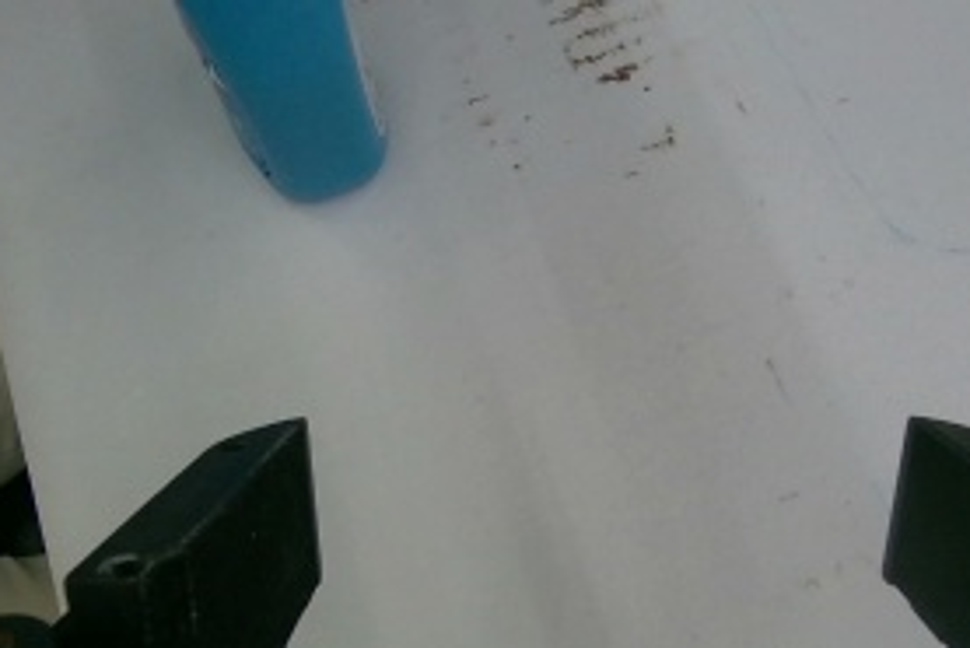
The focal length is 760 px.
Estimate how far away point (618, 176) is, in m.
0.27
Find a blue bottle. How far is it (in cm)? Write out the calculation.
Location: (278, 43)
Opposite edges: (229, 108), (358, 63)
Size in pixels = sqrt((358 - 229)^2 + (108 - 63)^2) = 137 px
Real size: about 3.7 cm
Depth = focal length * real size / size in pixels = 760 * 3.7 / 137 = 20.5 cm
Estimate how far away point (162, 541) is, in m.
0.07
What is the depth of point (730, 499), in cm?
24.2
